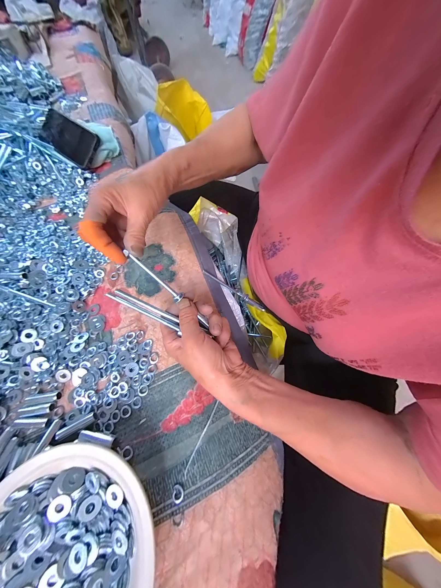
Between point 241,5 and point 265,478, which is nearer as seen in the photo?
point 265,478

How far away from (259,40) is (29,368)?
263.6cm

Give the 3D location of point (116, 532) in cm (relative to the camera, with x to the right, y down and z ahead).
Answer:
(-9.8, 22.5, 18.3)

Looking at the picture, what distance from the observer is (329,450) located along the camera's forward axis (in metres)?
0.20

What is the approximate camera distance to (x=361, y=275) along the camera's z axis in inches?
7.36

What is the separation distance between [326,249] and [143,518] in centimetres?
30.7

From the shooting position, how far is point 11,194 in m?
0.39

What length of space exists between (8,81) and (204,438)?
0.98m

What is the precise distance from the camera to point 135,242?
22.6 cm

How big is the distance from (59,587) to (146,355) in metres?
0.20

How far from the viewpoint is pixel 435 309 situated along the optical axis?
146mm

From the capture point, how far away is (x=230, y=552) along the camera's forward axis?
0.19 meters

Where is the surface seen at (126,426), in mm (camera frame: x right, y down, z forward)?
(-116, 163, 239)

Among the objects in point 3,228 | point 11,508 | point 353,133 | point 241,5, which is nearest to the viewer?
point 353,133

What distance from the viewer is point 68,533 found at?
179mm

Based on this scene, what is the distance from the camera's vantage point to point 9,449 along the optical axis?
222mm

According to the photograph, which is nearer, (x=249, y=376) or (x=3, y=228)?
(x=249, y=376)

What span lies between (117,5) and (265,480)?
3046 millimetres

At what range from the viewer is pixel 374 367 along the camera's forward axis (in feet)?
0.65

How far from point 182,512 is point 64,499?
0.11 metres

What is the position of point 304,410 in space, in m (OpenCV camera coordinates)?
(0.094, 0.130, 0.217)

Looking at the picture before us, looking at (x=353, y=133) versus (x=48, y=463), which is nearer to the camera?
(x=353, y=133)

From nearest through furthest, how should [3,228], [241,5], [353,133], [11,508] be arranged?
1. [353,133]
2. [11,508]
3. [3,228]
4. [241,5]
